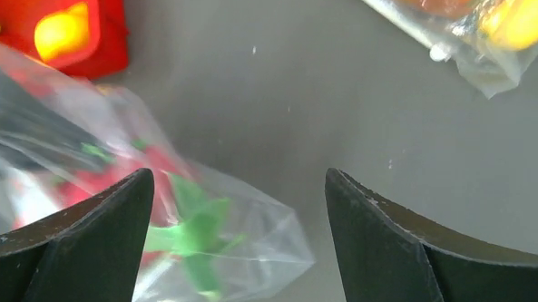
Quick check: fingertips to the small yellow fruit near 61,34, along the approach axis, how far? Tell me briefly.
Estimated 24.0 centimeters.
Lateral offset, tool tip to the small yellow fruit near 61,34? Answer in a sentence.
That's 19.6 centimeters left.
